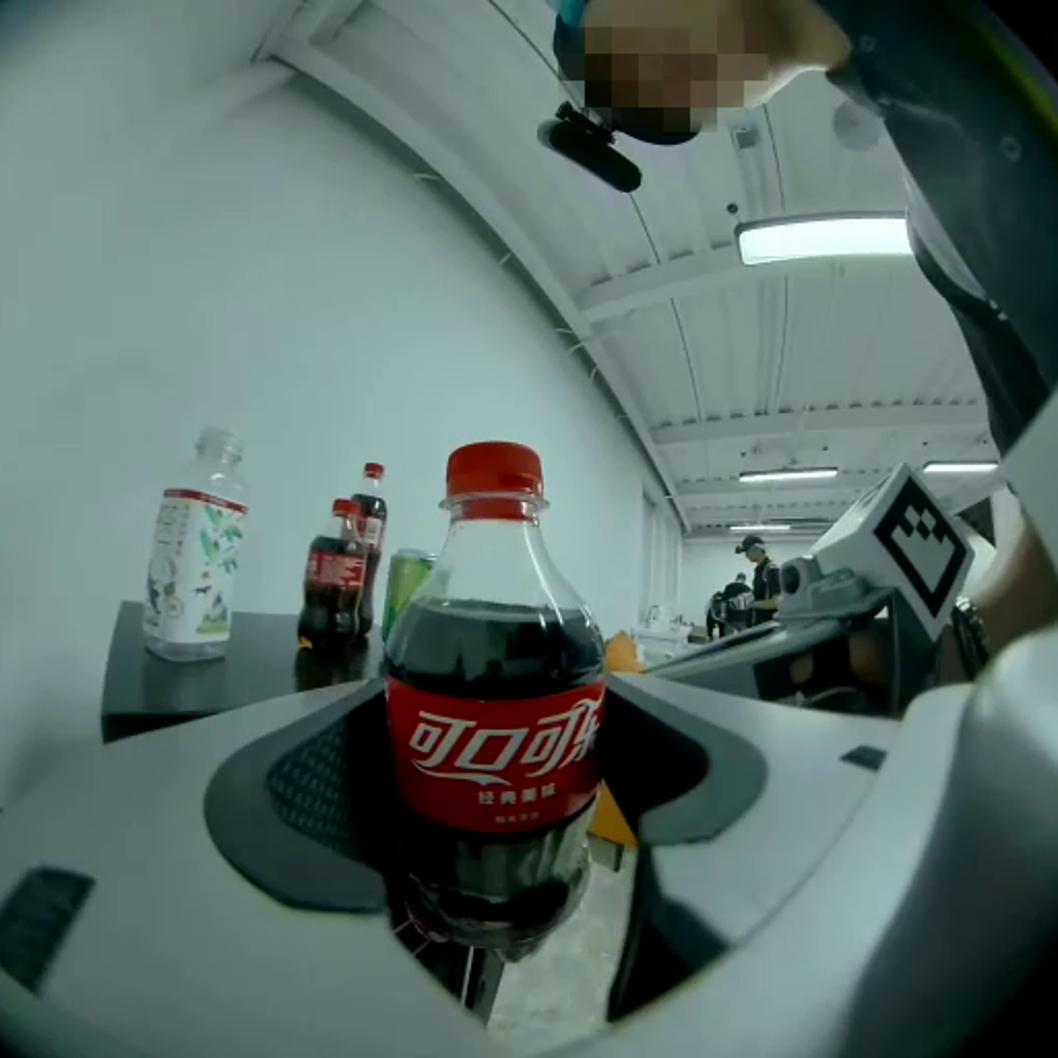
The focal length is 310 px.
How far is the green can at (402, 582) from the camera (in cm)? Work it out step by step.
True span ≈ 8.9 cm
Edge pixels: (382, 623), (418, 551)
Span in pixels = √((418 − 382)² + (623 − 551)²) = 80 px
Distance from the camera = focal length × true span / span in pixels = 310 × 8.9 / 80 = 34.5 cm
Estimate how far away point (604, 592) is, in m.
2.21
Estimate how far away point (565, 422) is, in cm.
176.8
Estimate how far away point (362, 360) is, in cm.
80.8
